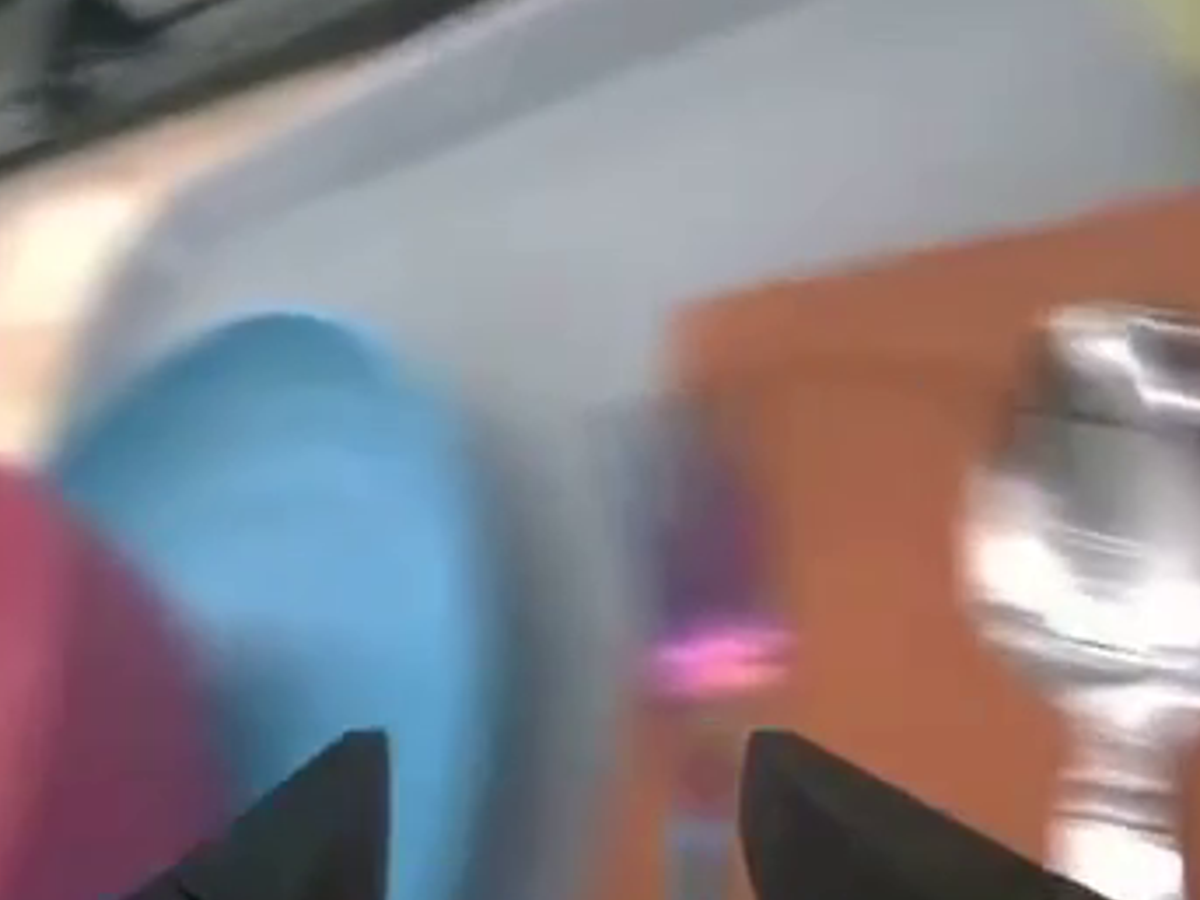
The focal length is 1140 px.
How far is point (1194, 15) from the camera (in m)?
0.178
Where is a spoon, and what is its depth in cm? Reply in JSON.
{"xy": [1128, 607], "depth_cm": 15.3}
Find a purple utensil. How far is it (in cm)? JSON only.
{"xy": [704, 642], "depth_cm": 19.9}
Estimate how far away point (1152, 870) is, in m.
0.142
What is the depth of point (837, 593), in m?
0.185
